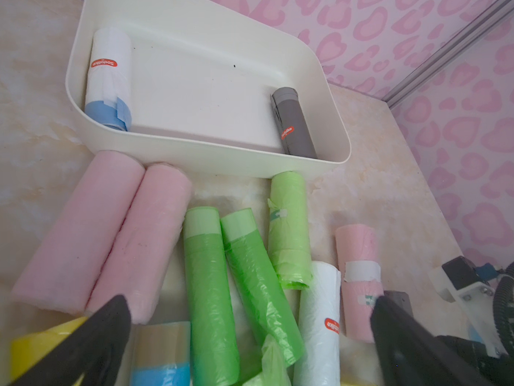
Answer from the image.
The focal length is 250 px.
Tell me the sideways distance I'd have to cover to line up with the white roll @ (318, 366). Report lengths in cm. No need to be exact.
7 cm to the right
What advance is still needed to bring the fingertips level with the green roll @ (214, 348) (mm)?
about 59 mm
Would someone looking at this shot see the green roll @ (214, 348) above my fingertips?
no
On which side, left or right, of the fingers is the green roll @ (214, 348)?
left
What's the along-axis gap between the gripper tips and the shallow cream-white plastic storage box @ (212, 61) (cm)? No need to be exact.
about 40 cm
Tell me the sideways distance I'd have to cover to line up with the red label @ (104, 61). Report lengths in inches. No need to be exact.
6 in to the left
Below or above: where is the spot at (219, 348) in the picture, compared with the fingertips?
below
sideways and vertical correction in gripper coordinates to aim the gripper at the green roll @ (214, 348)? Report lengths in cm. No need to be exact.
3 cm to the left and 13 cm down
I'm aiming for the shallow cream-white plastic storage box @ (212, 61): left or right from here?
left
